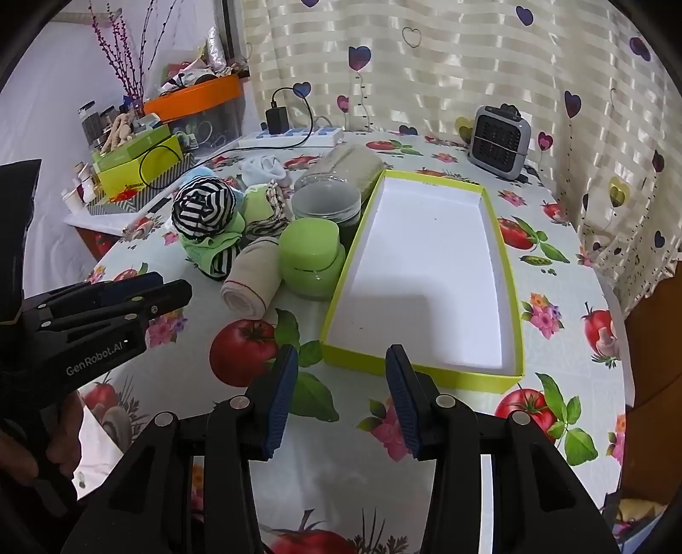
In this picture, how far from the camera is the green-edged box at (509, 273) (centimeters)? Approximately 20.9 centimeters.
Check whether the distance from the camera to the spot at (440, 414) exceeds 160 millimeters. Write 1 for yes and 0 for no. 0
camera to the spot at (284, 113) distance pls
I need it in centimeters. 51.9 centimeters.
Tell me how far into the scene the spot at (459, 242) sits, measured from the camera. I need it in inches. Around 11.1 inches.
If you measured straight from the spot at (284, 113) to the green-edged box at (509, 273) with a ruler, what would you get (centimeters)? Straight line: 58.5 centimeters.
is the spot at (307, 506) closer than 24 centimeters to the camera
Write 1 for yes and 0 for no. 1
